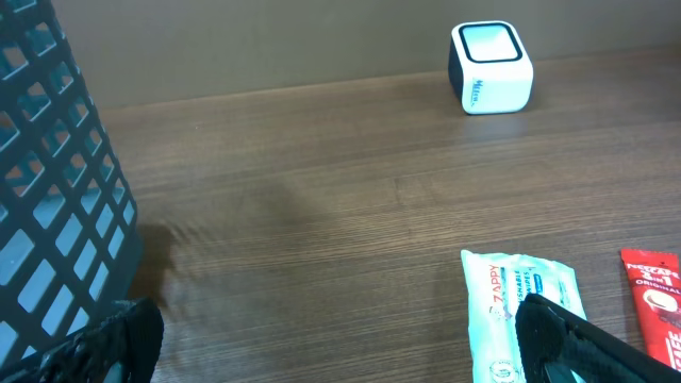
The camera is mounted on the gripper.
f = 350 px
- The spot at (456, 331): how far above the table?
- roughly 0.0 centimeters
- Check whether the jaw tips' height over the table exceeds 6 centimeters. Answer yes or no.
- yes
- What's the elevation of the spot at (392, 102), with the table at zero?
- roughly 0.0 centimeters
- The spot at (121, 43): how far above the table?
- roughly 9.5 centimeters
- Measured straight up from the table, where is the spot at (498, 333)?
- roughly 3.1 centimeters
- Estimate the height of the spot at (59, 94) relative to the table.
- roughly 15.8 centimeters
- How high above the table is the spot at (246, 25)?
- roughly 10.2 centimeters
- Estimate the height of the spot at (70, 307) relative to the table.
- roughly 6.7 centimeters
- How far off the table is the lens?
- roughly 23.4 centimeters
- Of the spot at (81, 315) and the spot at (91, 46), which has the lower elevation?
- the spot at (81, 315)
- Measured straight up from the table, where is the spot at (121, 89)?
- roughly 2.7 centimeters
